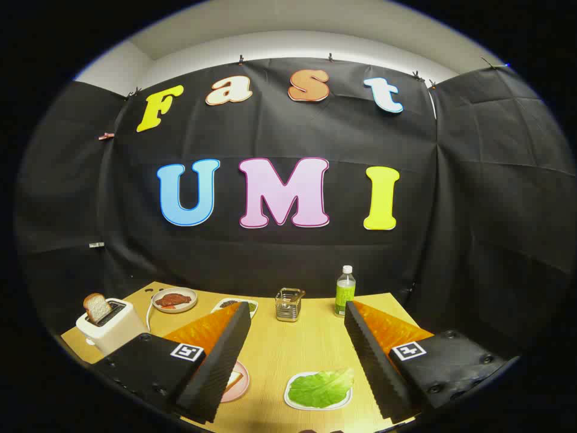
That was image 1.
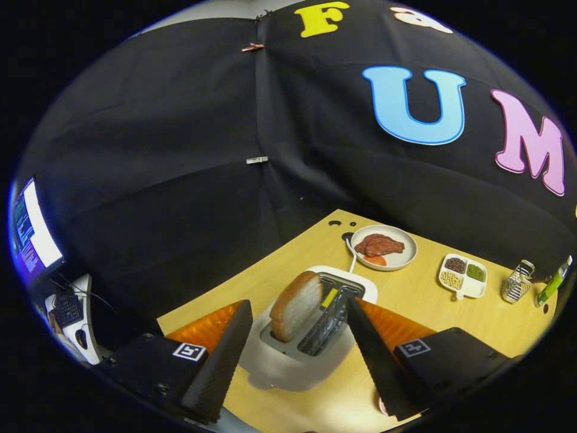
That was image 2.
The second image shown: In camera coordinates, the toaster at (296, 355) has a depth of 6.5 inches.
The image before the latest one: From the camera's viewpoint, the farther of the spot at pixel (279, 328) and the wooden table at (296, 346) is the spot at pixel (279, 328).
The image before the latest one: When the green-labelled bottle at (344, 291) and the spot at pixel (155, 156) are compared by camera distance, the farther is the spot at pixel (155, 156).
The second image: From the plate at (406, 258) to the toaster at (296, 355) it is 18.1 inches.
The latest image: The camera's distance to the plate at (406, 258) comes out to 18.9 inches.
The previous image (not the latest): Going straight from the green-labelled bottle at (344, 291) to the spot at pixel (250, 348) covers 14.0 inches.
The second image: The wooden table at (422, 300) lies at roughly 13.7 inches from the camera.
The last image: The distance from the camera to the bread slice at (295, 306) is 7.5 inches.
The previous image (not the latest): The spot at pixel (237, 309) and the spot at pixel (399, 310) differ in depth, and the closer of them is the spot at pixel (237, 309).
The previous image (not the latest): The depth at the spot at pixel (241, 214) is 32.2 inches.
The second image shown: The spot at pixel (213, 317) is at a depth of 4.2 inches.
